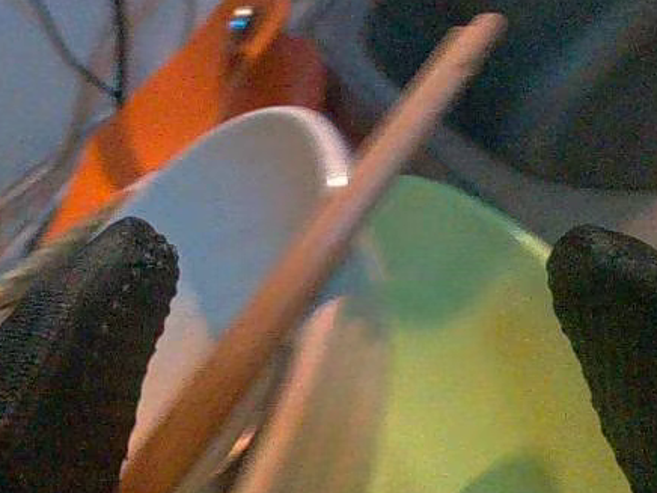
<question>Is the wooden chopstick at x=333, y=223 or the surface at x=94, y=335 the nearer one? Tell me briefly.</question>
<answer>The surface at x=94, y=335.</answer>
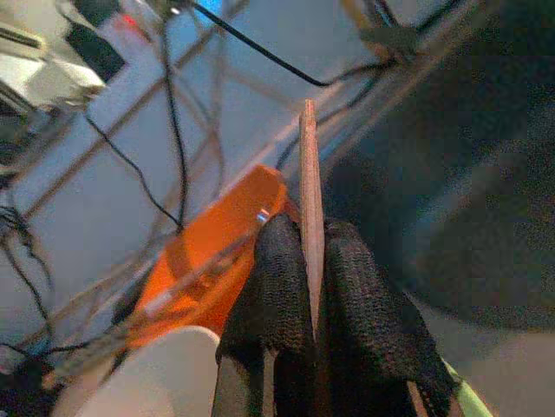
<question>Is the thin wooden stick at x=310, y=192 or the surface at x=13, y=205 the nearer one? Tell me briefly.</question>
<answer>The thin wooden stick at x=310, y=192.</answer>
